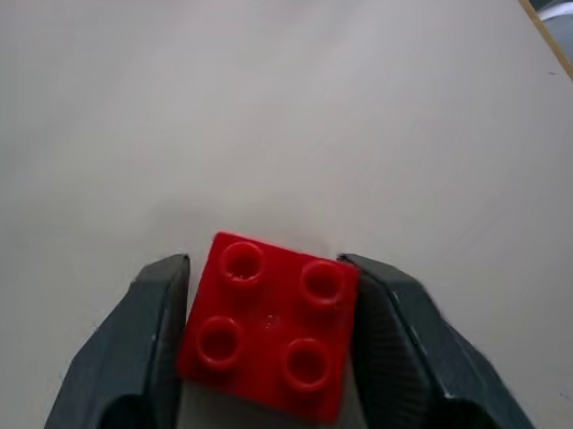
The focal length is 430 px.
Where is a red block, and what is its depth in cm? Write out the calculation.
Position in the image: (270, 322)
Endpoints: (193, 307), (348, 346)
Apparent span = √((348 - 193)² + (346 - 307)²) = 160 px
Actual span ≈ 3.2 cm
Depth = focal length × actual span / apparent span = 430 × 3.2 / 160 = 8.6 cm
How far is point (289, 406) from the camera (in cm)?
7.9
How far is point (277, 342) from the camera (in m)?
0.082
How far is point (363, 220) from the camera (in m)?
0.111
